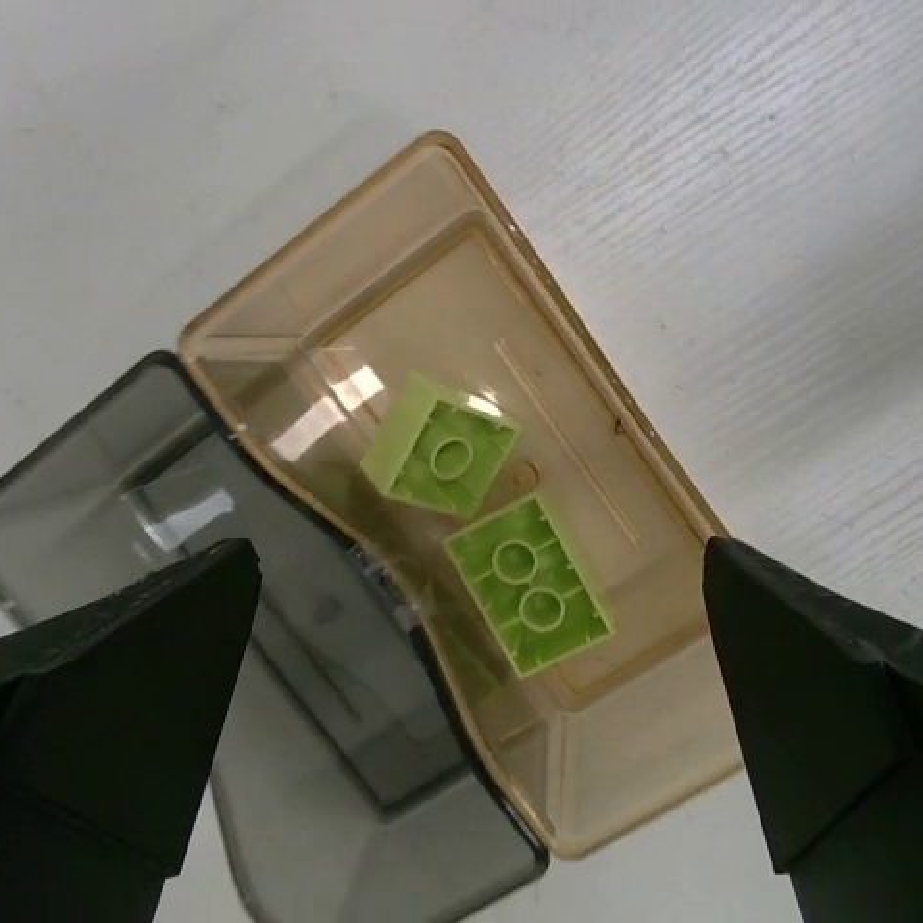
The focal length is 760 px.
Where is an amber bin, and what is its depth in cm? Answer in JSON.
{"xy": [414, 277], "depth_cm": 22.6}
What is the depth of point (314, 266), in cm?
17.8
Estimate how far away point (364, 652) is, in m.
0.25
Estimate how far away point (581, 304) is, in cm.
22.3
